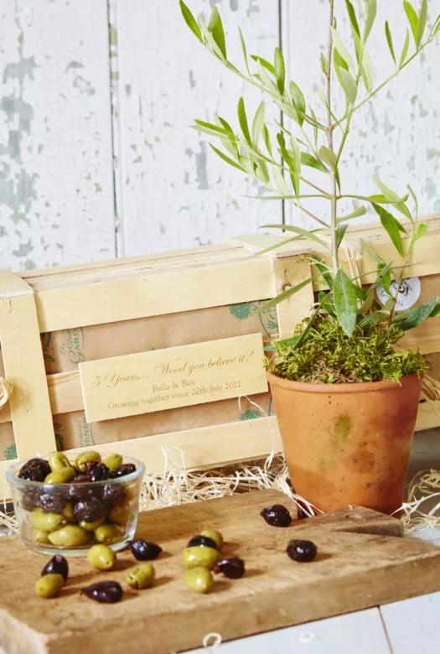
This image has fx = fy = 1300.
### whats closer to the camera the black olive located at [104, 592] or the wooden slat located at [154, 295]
The black olive

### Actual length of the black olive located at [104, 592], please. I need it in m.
0.028 metres

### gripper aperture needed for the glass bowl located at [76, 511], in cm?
9.3 centimetres

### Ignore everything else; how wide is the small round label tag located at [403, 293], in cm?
3.9 centimetres

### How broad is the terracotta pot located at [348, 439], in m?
0.117 metres

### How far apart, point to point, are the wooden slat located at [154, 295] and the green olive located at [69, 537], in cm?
24.7 centimetres

